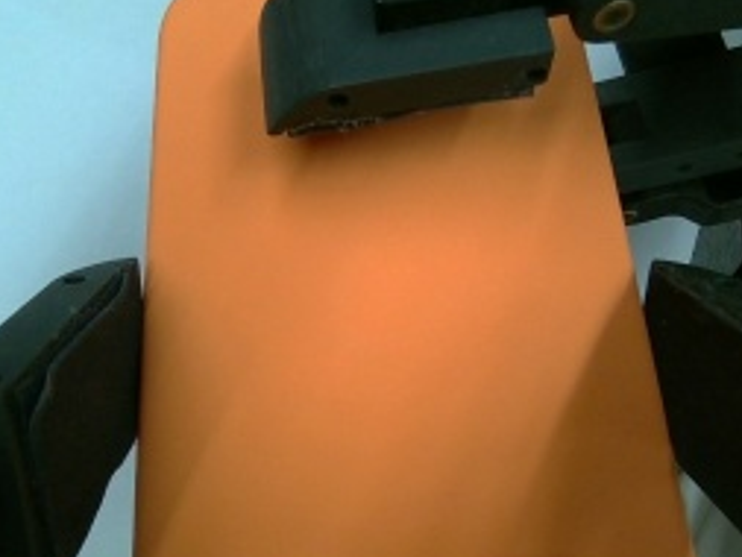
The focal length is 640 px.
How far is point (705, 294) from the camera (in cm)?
7.9
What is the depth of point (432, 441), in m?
0.082
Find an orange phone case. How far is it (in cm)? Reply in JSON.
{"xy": [406, 491], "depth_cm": 8.0}
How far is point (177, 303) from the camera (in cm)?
8.8
